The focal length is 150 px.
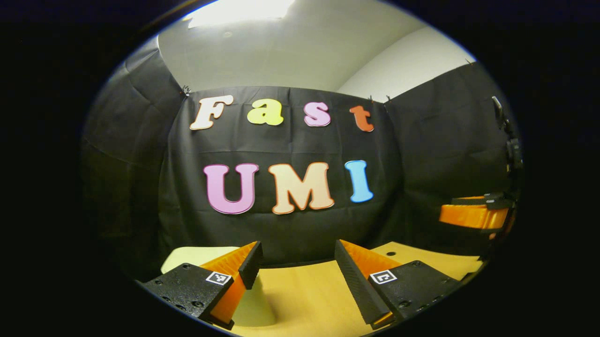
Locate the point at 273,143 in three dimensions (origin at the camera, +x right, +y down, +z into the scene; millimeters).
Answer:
(-153, -174, 847)

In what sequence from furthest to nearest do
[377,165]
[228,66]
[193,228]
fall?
[228,66]
[377,165]
[193,228]

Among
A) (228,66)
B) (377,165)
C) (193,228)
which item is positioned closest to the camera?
(193,228)

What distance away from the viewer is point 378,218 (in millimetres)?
792

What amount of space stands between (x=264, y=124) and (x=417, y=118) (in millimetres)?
1120

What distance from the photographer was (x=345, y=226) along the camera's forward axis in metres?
0.768

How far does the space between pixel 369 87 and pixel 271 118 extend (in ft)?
4.123

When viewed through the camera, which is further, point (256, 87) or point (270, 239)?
point (256, 87)

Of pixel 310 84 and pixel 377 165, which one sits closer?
pixel 377 165

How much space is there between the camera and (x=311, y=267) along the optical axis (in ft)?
1.737

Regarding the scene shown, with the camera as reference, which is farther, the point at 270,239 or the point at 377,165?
the point at 377,165

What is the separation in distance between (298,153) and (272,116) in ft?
1.081

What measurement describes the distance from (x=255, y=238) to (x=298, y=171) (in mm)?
483

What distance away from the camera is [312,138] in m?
0.901

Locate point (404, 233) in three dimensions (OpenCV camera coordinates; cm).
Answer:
(70.2, 48.9, 72.7)

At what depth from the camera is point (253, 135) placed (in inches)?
32.67

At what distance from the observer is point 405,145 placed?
845mm

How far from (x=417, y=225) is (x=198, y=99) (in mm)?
1814

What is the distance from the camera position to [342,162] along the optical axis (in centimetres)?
88.6

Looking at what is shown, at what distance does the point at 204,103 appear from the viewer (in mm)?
803

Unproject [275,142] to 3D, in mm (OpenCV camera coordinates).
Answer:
(-143, -181, 850)

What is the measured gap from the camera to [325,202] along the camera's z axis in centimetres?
79.1

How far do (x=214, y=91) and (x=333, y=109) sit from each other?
91.7 cm
